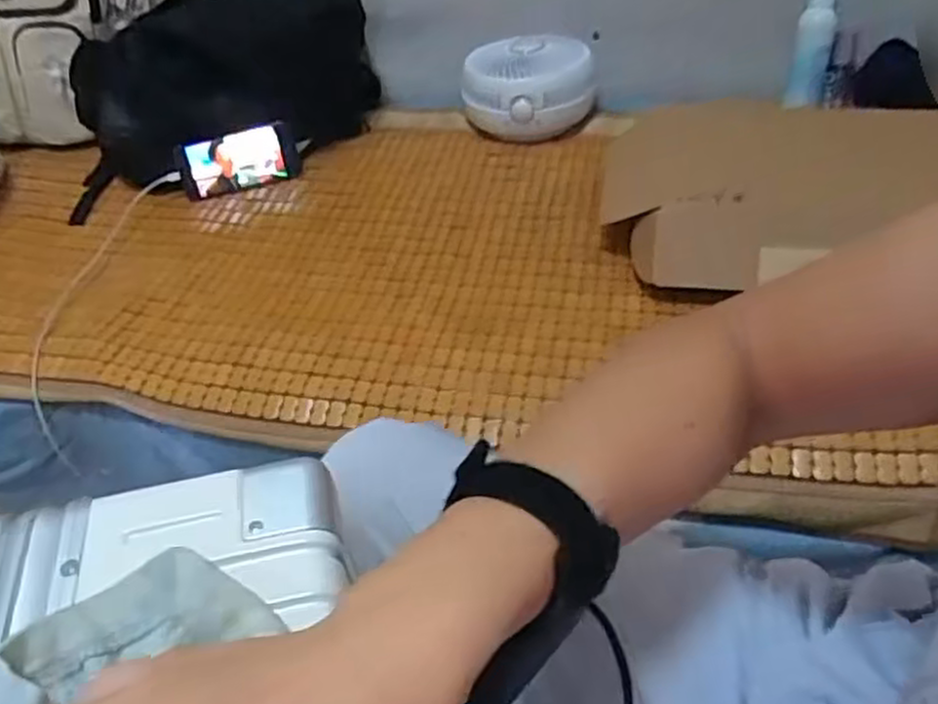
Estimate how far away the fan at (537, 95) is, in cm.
112.1
